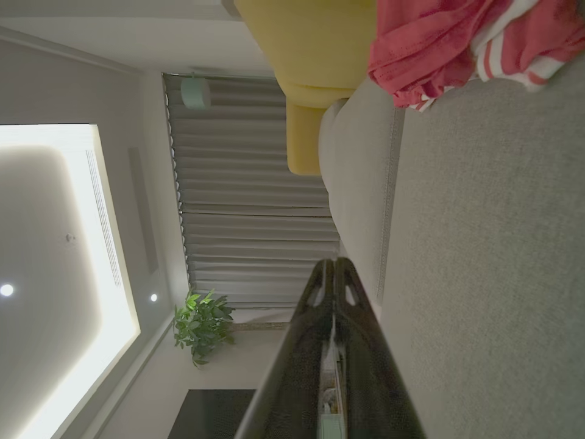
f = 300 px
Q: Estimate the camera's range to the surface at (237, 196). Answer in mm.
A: 3845mm
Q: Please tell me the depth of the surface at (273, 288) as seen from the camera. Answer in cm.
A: 416.9cm
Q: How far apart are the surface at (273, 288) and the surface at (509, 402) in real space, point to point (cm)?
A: 413.8cm
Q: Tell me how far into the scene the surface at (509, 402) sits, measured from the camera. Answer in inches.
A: 5.4in
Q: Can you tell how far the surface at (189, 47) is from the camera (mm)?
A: 2254mm
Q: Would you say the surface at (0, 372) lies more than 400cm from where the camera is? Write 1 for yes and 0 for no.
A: 0
